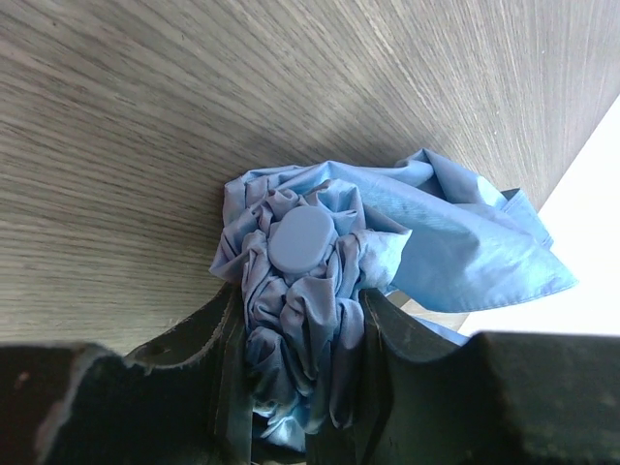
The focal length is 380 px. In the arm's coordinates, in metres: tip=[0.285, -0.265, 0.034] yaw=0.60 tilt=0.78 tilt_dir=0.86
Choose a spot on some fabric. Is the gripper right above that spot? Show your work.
Fabric: at (427, 230)
Going straight down, the gripper lands at: (262, 250)
Gap right in the image: about 0.040 m
Gap up in the image: about 0.018 m
Image right, in the arm's axes = (cos(yaw), sin(yaw)) = (cos(0.60), sin(0.60)) = (0.825, 0.565)
Image up, in the arm's axes = (-sin(yaw), cos(yaw)) = (-0.565, 0.825)
Move = gap right * image right + gap up * image up = 0.040 * (0.825, 0.565) + 0.018 * (-0.565, 0.825) = (0.023, 0.037) m
New position = tip + move = (0.285, -0.265) + (0.023, 0.037) = (0.308, -0.228) m
Length of the move = sqrt(0.023^2 + 0.037^2) = 0.044 m
Lined up (within 0.02 m)? 0.044 >= 0.02, so no
